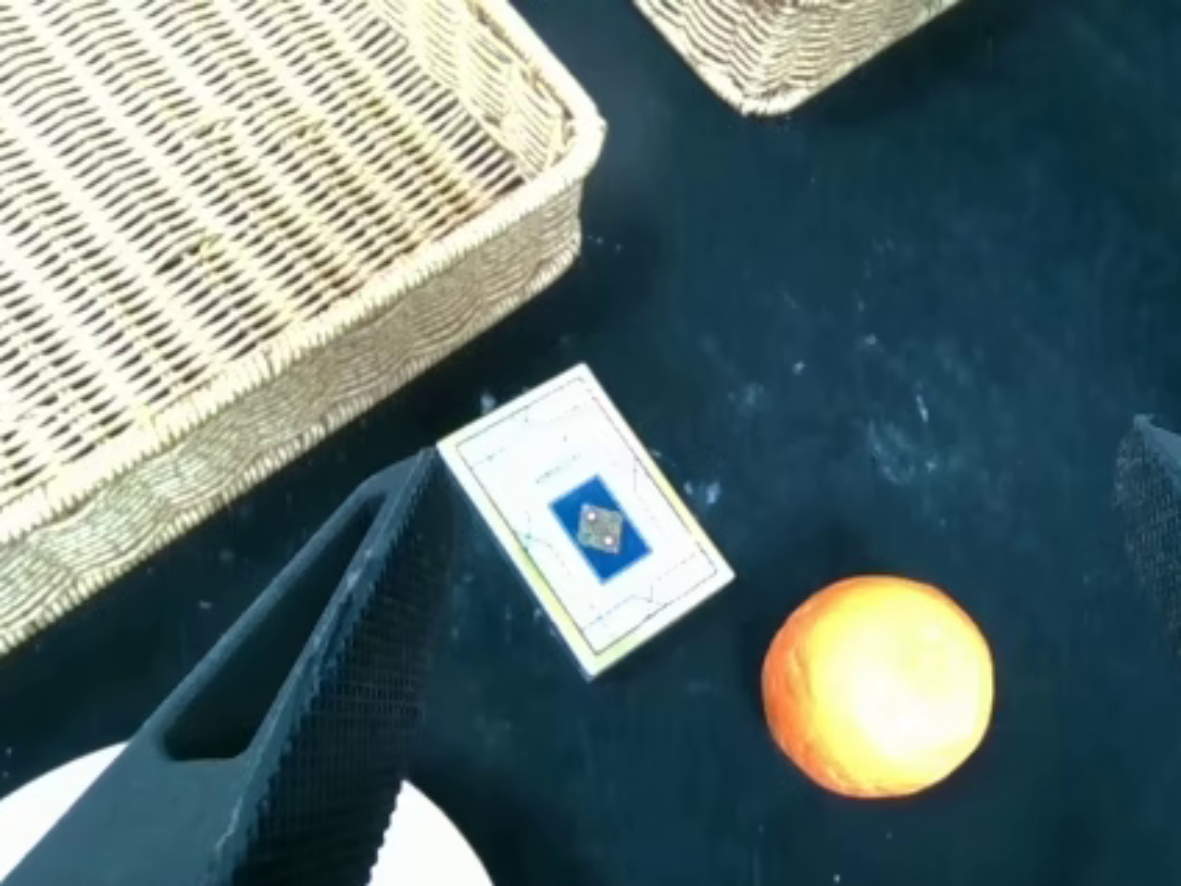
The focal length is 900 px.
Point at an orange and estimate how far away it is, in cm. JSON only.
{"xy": [879, 665], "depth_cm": 26.2}
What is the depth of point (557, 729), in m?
0.300
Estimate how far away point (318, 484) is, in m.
0.307
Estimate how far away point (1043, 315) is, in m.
0.398
